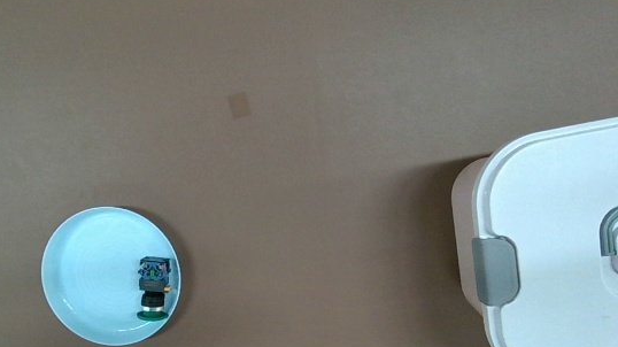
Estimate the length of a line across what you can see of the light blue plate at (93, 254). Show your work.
True span ≈ 18.4 cm
Opposite edges: (110, 207), (110, 345)
Apparent span = 345 - 207 = 138 px
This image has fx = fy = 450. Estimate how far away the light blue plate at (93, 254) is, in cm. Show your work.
Distance from the camera = focal length × true span / apparent span = 450 × 18.4 / 138 = 60.0 cm
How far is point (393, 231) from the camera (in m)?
0.566
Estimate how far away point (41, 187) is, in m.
0.585
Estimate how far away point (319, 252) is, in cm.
57.5
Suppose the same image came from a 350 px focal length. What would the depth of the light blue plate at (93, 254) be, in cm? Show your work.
Distance from the camera = focal length × true span / apparent span = 350 × 18.4 / 138 = 46.7 cm
